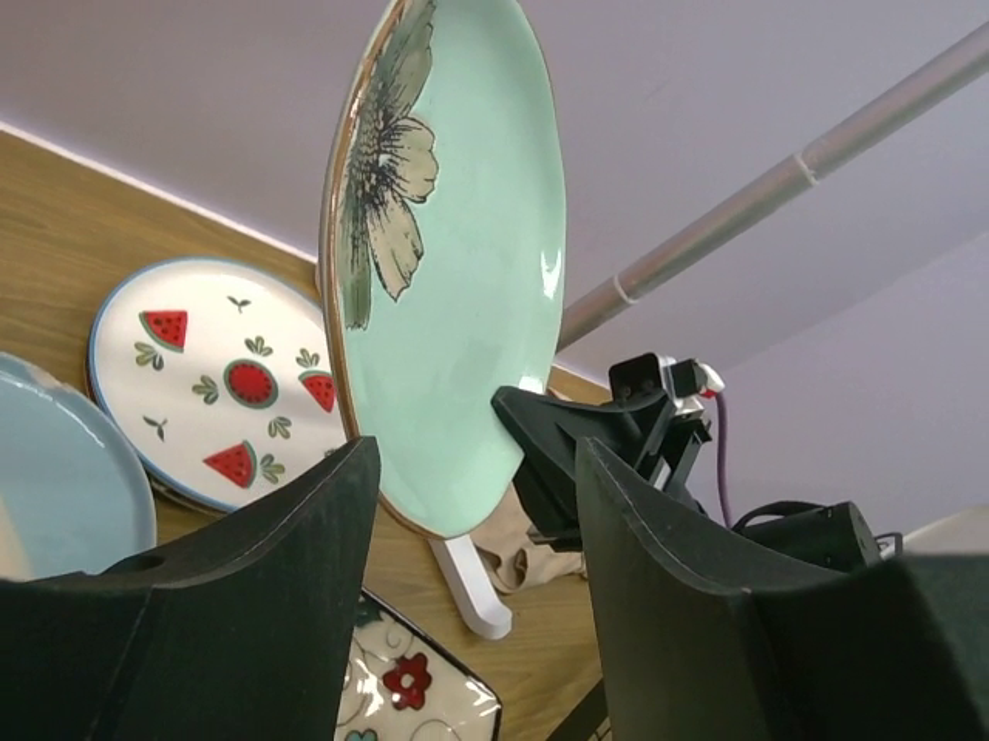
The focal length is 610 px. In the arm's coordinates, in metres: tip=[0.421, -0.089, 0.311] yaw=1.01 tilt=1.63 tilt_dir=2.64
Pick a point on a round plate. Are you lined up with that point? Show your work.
Round plate: pixel (444, 204)
Where the gripper would land if lowered vertically: (69, 707)
Offset right in the image ≈ -0.017 m (measured parallel to the ground, though from here the point appears right of the landing spot)
Offset up in the image ≈ 0.100 m
Image right, in the arm's axes = (cos(yaw), sin(yaw)) = (cos(1.01), sin(1.01)) = (0.532, 0.847)
Image up, in the arm's axes = (-sin(yaw), cos(yaw)) = (-0.847, 0.532)
Move = offset right · image right + offset up · image up = -0.017 · (0.532, 0.847) + 0.100 · (-0.847, 0.532) = (-0.094, 0.039) m
New position = tip + move = (0.421, -0.089) + (-0.094, 0.039) = (0.327, -0.050) m
Length of the move = √((-0.094)² + 0.039²) = 0.102 m
Lined up (within 0.02 m)? 0.102 ≥ 0.02, so no
